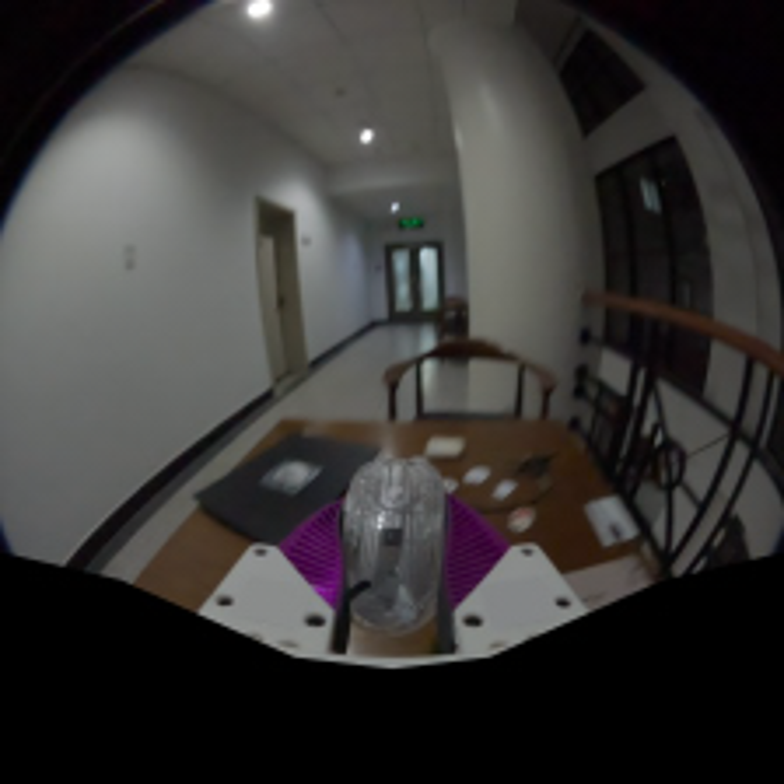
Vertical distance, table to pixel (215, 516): 0.000 m.
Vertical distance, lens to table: 0.325 m.
